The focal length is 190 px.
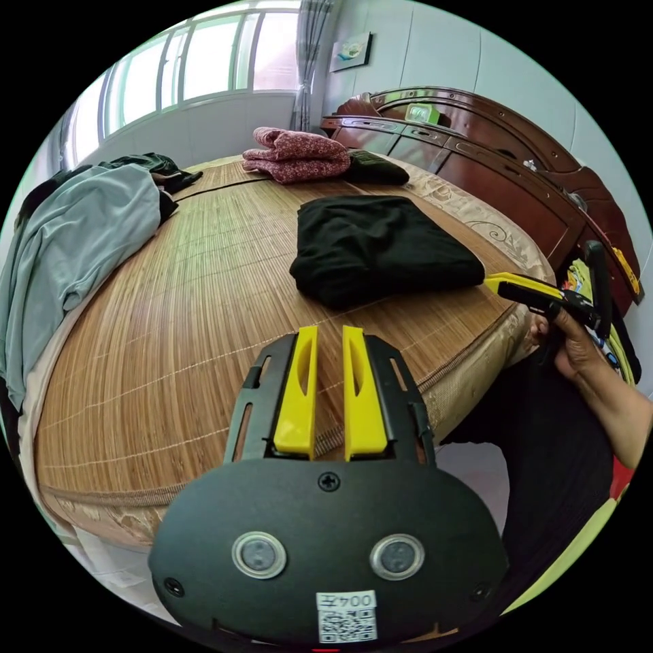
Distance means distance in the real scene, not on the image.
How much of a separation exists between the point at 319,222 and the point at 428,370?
0.285 meters

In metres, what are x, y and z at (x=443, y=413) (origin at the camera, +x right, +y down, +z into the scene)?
(0.136, 0.095, 0.193)

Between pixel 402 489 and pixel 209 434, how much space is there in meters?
0.173

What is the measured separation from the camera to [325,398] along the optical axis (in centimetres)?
17.9

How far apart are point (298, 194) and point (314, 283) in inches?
18.03

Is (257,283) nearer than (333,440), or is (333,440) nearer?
(333,440)

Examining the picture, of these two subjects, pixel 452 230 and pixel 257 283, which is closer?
pixel 257 283

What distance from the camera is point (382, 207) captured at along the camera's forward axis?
34.9 cm

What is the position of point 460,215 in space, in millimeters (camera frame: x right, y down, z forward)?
(522, -463, 569)

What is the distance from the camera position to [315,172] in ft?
1.826

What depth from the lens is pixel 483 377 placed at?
226 millimetres

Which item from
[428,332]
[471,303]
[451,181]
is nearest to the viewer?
[428,332]

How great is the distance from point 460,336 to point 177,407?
36.1cm

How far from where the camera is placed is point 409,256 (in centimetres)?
26.0

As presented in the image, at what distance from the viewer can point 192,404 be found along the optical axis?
157 mm

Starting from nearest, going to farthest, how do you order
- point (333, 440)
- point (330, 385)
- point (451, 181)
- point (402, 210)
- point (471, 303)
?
point (333, 440) → point (330, 385) → point (471, 303) → point (402, 210) → point (451, 181)

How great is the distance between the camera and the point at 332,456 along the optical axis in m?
0.150

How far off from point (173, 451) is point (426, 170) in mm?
1292

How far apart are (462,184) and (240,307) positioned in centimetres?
105.5

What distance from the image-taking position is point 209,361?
0.186 metres

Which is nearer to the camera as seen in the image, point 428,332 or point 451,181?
point 428,332

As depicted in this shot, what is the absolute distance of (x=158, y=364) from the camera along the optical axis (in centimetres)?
17.5

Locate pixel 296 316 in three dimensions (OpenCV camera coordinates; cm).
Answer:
(-3.9, -2.0, 23.3)
